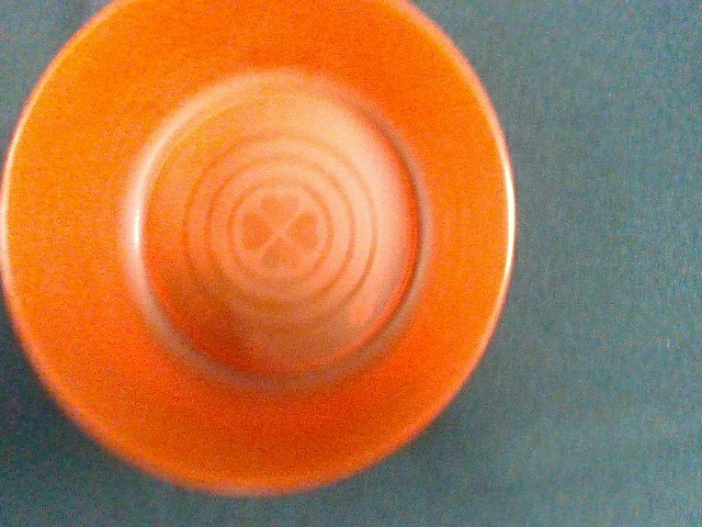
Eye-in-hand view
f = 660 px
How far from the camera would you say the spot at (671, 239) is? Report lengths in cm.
Roughly 20.0 cm from the viewpoint.

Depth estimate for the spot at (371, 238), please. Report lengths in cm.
Roughly 19.9 cm from the viewpoint.

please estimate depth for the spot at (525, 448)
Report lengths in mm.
Close to 201 mm.

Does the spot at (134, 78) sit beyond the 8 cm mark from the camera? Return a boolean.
True

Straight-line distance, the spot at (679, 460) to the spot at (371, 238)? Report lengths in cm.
Just about 11.3 cm.

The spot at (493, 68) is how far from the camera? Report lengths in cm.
Approximately 20.1 cm.

